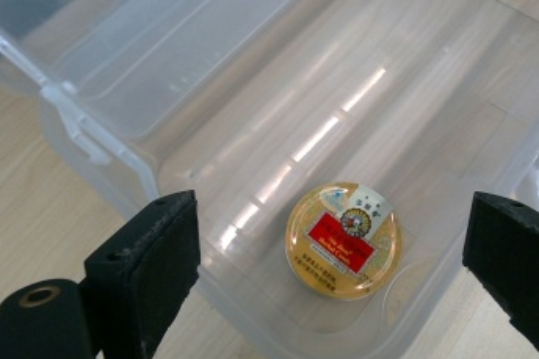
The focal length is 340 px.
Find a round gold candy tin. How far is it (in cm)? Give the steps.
Location: (342, 229)
Endpoints: (343, 182), (343, 298)
Apparent size = 298 - 182 = 116 px
True size: about 6.8 cm
Depth = focal length * true size / apparent size = 340 * 6.8 / 116 = 19.9 cm
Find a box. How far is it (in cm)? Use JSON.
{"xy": [245, 101], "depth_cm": 26.5}
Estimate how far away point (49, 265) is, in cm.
22.8
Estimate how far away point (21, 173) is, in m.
0.25
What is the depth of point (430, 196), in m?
0.23
